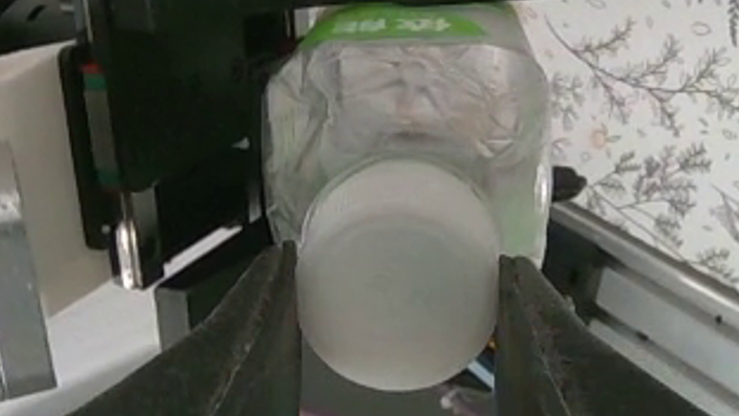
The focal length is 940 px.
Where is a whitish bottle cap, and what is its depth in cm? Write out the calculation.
Position in the image: (395, 286)
Edges: (399, 158), (399, 391)
Span in pixels = 391 - 158 = 233 px
True span ≈ 3.7 cm
Distance from the camera = focal length * true span / span in pixels = 940 * 3.7 / 233 = 14.9 cm
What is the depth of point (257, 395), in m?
0.10
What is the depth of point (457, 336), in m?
0.15
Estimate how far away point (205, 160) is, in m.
0.25
